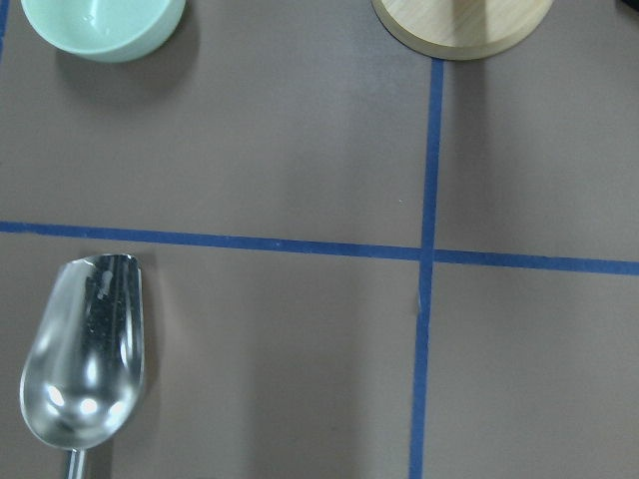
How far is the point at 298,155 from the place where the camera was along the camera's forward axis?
1.249ft

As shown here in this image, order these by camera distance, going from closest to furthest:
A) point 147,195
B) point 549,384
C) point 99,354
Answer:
point 549,384
point 99,354
point 147,195

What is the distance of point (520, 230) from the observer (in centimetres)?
35.3

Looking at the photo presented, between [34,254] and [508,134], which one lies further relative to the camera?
[34,254]

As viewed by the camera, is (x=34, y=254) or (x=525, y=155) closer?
(x=525, y=155)

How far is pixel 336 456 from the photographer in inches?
13.95

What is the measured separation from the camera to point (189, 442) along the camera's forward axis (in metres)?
0.371

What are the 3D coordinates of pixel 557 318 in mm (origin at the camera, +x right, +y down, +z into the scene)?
(176, 60, 344)

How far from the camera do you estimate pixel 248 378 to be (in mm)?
369

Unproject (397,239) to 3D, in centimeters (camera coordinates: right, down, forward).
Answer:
(6.1, 0.2, 36.4)

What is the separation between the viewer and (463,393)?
347 mm

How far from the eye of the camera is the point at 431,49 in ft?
1.208

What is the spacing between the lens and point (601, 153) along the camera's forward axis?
0.351m

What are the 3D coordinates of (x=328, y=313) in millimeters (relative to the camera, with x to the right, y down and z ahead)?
(7, 60, 365)

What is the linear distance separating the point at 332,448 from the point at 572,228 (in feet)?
0.814

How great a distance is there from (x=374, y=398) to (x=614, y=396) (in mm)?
173

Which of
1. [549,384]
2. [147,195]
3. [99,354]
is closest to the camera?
[549,384]

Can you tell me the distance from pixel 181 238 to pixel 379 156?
0.178 m

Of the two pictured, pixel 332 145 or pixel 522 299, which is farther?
pixel 332 145

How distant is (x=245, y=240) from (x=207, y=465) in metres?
0.182

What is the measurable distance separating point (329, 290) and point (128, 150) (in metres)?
0.213

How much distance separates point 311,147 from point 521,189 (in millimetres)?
169

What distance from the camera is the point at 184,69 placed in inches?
15.76
